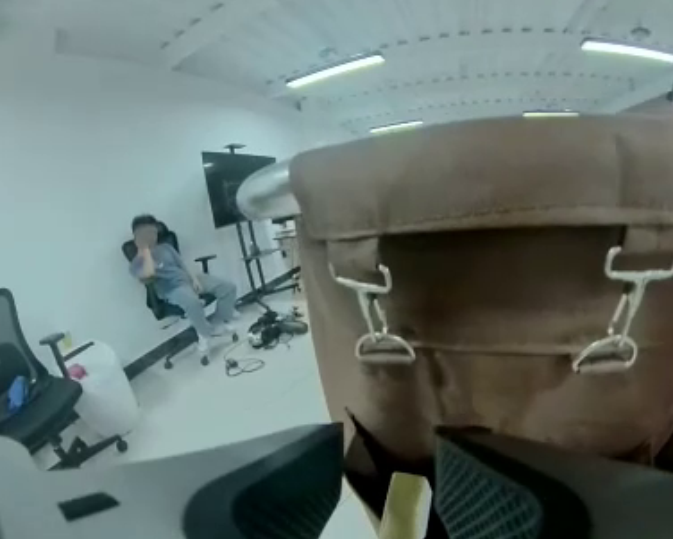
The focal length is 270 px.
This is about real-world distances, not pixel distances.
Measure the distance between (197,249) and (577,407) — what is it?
3.33 m

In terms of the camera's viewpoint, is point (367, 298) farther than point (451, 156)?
Yes

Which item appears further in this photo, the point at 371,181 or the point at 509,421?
the point at 509,421

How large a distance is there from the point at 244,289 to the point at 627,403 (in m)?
3.66

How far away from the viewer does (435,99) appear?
373.5 centimetres

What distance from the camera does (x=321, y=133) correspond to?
4449mm

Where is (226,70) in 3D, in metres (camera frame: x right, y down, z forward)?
(-1.449, -2.473, 2.968)

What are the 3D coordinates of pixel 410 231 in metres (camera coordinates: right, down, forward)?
(0.025, -0.013, 0.089)

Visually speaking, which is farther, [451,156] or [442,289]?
[442,289]

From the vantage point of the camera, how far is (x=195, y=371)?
88.48 inches

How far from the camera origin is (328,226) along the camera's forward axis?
0.350 feet

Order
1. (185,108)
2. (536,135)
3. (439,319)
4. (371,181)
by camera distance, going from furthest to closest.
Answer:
(185,108), (439,319), (371,181), (536,135)

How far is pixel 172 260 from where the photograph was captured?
7.834ft

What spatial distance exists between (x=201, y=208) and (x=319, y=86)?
2450 mm

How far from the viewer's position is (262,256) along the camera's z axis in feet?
12.13

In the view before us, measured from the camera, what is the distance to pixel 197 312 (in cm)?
234.6

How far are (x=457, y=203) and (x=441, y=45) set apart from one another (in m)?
3.88

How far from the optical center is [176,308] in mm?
2431

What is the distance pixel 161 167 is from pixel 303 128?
2469 mm

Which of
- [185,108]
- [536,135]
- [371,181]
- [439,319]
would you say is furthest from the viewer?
[185,108]

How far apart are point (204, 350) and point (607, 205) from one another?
9.134 feet

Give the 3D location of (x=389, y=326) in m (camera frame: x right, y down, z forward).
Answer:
(0.026, 0.029, 0.130)

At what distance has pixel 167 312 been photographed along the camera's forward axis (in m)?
2.42
